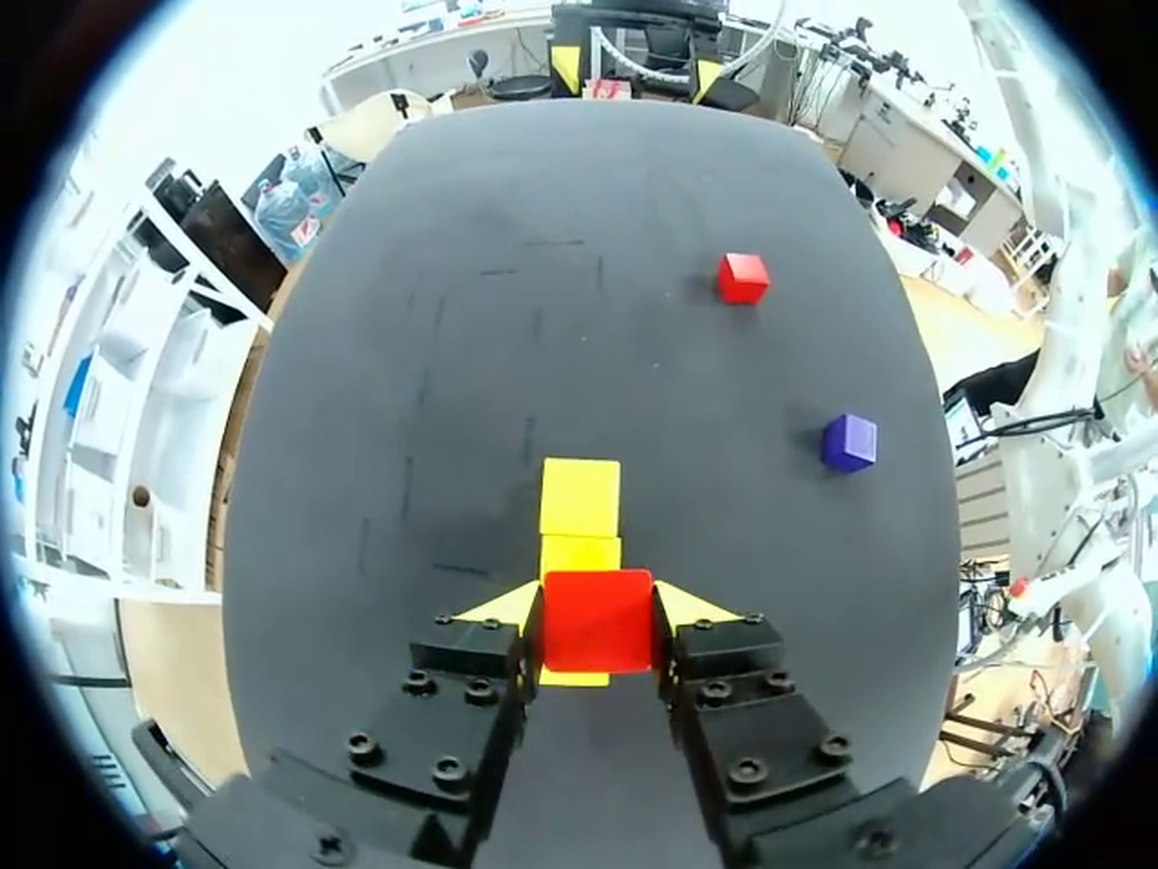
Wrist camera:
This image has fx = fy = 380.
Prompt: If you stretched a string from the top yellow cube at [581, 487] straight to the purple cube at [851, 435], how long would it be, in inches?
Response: Around 7.6 in.

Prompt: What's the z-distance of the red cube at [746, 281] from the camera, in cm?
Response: Around 25.6 cm.

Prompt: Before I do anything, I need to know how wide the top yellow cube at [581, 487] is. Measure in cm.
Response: Around 3.1 cm.

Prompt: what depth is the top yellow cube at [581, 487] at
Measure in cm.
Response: Around 15.0 cm.

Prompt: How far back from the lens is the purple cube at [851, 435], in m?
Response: Around 0.217 m.

